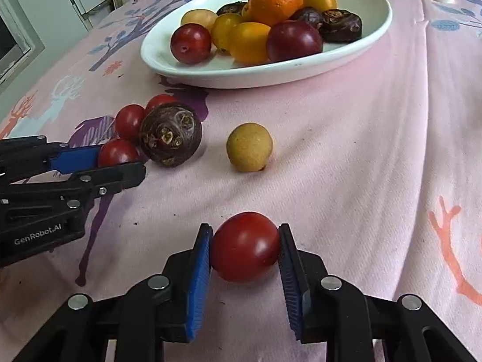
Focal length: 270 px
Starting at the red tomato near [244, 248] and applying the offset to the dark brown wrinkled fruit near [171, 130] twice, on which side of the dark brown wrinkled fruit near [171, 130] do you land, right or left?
left
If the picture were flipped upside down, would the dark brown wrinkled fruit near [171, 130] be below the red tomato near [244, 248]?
yes
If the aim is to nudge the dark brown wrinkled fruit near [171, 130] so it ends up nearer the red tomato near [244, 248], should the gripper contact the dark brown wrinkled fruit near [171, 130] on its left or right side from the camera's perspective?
left
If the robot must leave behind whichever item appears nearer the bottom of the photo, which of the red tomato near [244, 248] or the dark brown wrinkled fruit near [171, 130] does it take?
the dark brown wrinkled fruit
